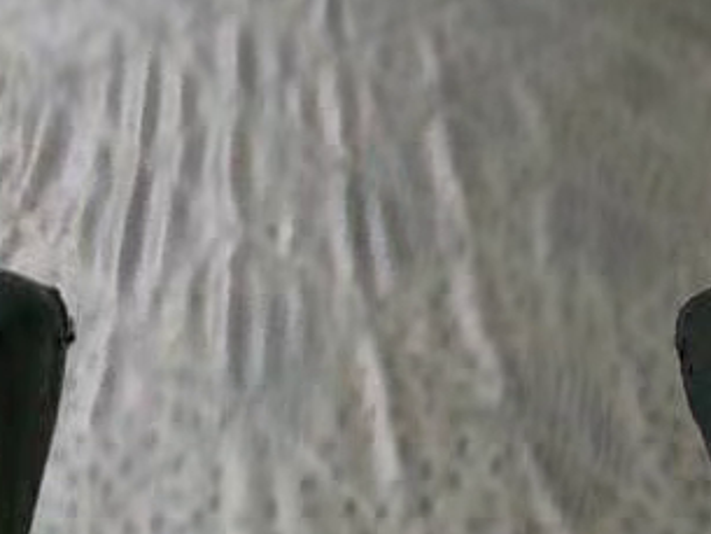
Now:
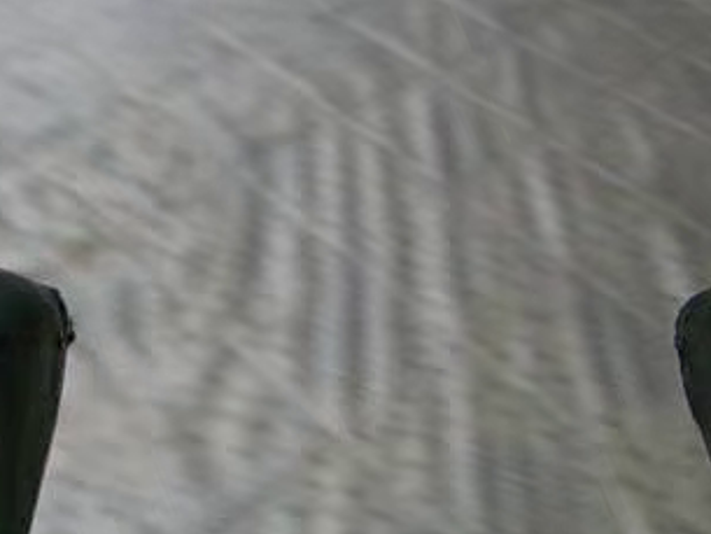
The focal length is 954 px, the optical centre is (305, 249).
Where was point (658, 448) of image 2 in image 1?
[399, 299]
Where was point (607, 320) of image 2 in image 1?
[372, 200]
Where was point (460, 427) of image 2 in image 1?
[221, 289]
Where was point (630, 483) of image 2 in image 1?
[368, 327]
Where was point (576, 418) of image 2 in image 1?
[329, 278]
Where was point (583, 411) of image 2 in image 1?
[337, 272]
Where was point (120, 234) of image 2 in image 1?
out of view
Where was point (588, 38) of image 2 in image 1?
out of view
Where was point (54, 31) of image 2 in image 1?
out of view
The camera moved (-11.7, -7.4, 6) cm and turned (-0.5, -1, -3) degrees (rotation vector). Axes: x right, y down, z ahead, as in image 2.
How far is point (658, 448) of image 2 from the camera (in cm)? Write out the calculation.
In image 1: (399, 299)
Lens distortion: small
With the camera's turn undone = (399, 299) rotated by (0.5, 1, 3) degrees = (413, 296)
Shift in x = 413 - 658 = -245 px
Pixels from centre = 413 - 305 = 108 px
Depth = (focal length * move right - pixels from centre * move ahead) / shift = (954 * (-11.7) - 108 * 6) / (-245) = (-11161.8 - 648) / (-245) = -11809.8 / (-245) = 48.2 cm
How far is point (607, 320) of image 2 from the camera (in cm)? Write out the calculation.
In image 1: (372, 200)
Lens distortion: small
With the camera's turn undone = (372, 200) rotated by (0.5, 1, 3) degrees = (391, 196)
Shift in x = 391 - 607 = -216 px
Pixels from centre = 391 - 305 = 86 px
Depth = (focal length * move right - pixels from centre * move ahead) / shift = (954 * (-11.7) - 86 * 6) / (-216) = (-11161.8 - 516) / (-216) = -11677.8 / (-216) = 54.1 cm
